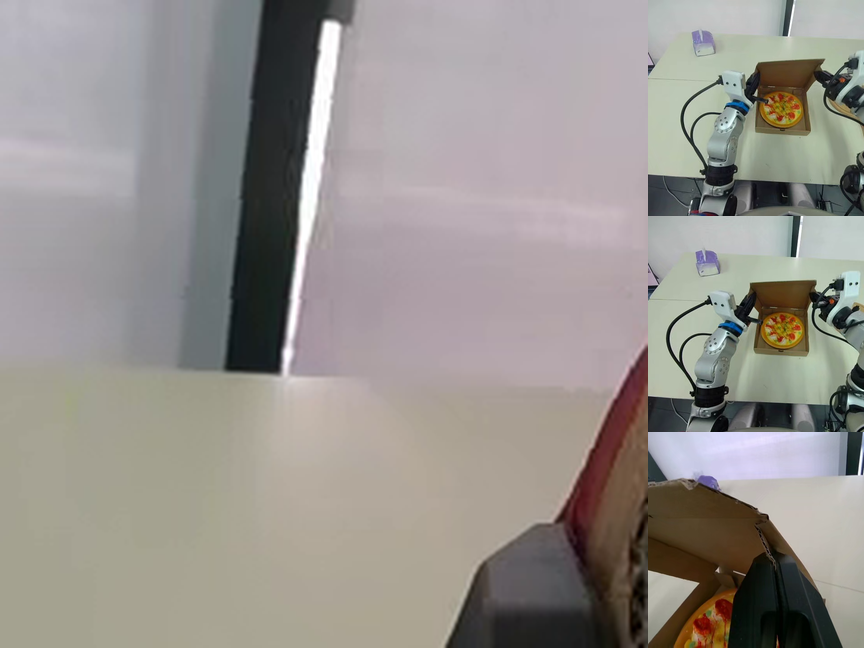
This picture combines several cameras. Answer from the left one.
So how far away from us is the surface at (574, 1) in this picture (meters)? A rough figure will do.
Around 0.84m.
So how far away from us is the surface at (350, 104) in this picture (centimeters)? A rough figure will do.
About 83cm from the camera.
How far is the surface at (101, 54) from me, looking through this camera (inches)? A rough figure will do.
Depth: 30in.
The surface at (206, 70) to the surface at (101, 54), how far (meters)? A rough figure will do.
Approximately 0.06m.
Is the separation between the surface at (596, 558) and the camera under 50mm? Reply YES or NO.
NO
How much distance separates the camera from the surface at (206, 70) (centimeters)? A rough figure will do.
About 79cm from the camera.
